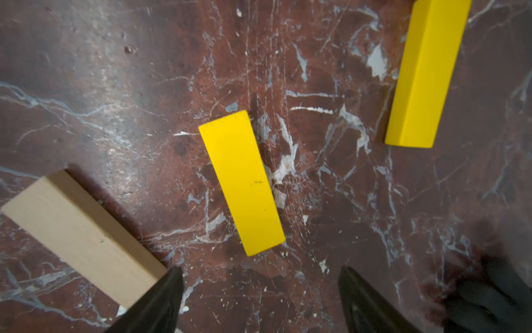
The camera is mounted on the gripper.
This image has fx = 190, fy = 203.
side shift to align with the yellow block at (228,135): left by 2 cm
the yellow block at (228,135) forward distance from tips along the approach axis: 4 cm
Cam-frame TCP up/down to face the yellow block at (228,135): up
